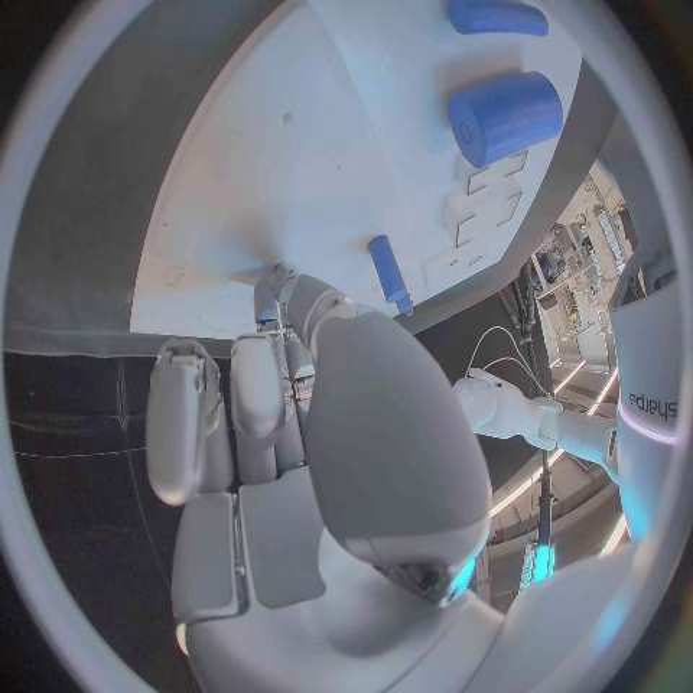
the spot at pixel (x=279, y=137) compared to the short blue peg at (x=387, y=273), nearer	the spot at pixel (x=279, y=137)
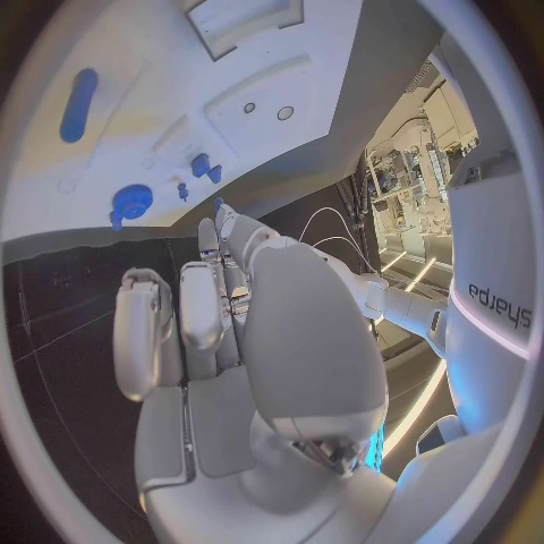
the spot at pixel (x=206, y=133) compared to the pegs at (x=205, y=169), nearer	the spot at pixel (x=206, y=133)
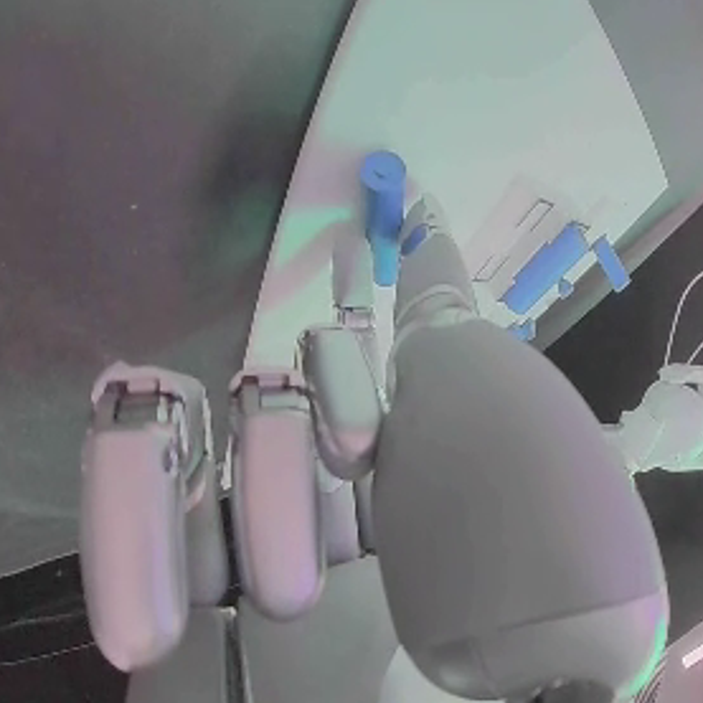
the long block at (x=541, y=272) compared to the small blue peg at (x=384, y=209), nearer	the small blue peg
